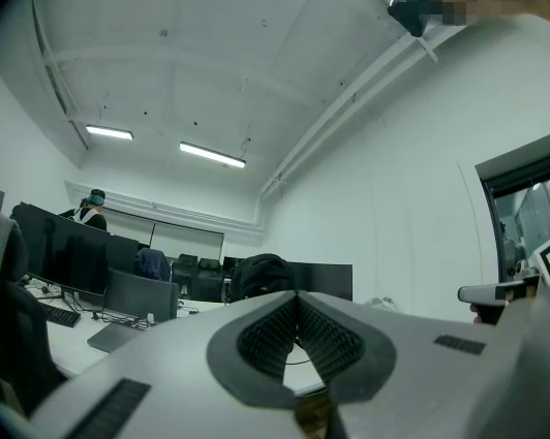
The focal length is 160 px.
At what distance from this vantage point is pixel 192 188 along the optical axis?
11.254 feet

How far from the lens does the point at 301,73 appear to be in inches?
59.38

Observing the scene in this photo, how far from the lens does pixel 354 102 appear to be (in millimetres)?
1277

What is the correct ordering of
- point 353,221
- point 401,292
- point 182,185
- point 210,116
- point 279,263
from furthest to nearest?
point 182,185, point 210,116, point 353,221, point 401,292, point 279,263

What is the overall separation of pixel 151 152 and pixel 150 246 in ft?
7.135

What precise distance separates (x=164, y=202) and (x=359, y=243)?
11.531 ft

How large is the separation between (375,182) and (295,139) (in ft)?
6.093

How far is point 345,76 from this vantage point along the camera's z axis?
139.9cm

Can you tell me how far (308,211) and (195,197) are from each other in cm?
261.8

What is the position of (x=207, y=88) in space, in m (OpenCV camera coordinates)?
(-1.027, -1.888, 1.794)

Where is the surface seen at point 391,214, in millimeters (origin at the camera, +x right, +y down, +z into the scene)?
(955, -41, 1084)

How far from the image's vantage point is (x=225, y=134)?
2.673 m

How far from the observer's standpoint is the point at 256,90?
181.7cm

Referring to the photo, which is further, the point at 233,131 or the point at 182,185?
the point at 182,185

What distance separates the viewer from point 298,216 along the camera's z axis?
2572mm

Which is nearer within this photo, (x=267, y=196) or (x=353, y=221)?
(x=353, y=221)

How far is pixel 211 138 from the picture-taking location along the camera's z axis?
277.6cm

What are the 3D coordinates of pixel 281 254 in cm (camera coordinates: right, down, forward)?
(12.0, 65.7, 286.4)

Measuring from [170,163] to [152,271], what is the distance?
275.3 centimetres

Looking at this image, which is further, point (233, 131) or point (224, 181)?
point (224, 181)

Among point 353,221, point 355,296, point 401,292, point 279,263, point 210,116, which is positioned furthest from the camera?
point 210,116

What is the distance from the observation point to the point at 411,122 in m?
0.932

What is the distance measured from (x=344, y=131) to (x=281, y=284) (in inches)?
82.11
